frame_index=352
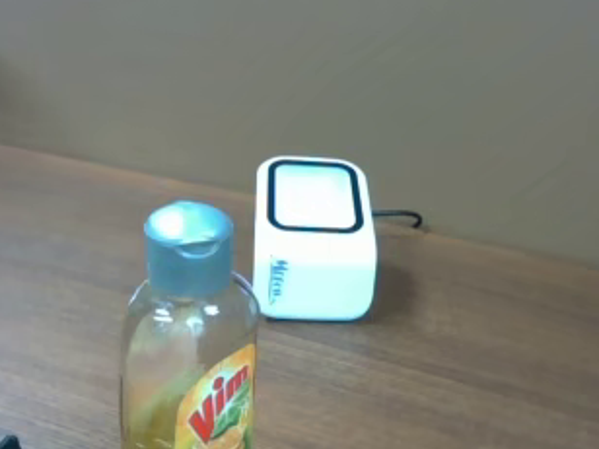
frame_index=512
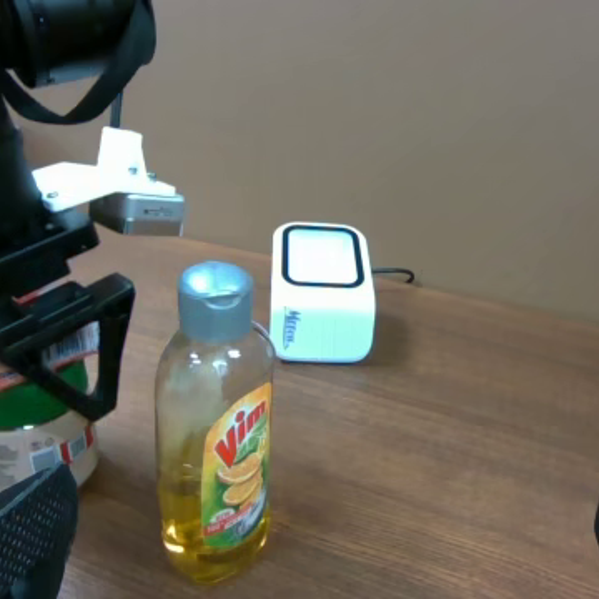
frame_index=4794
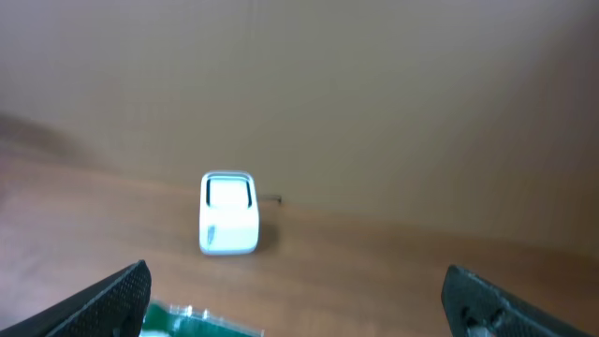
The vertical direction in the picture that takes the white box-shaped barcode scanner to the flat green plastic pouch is down.
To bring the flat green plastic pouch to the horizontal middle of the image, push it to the right.
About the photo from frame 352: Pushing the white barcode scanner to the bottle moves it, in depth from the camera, closer
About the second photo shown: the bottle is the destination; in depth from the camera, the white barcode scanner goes closer
